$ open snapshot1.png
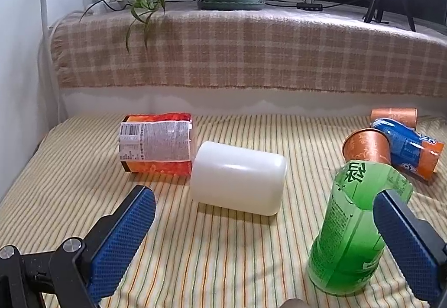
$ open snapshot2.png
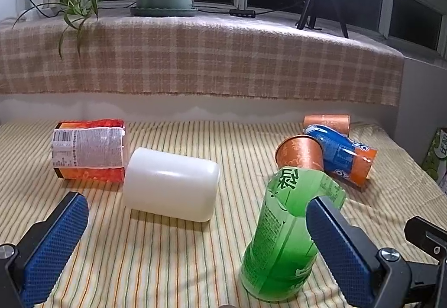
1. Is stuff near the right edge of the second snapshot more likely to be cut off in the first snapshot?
Yes.
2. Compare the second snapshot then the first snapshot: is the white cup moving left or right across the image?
Right.
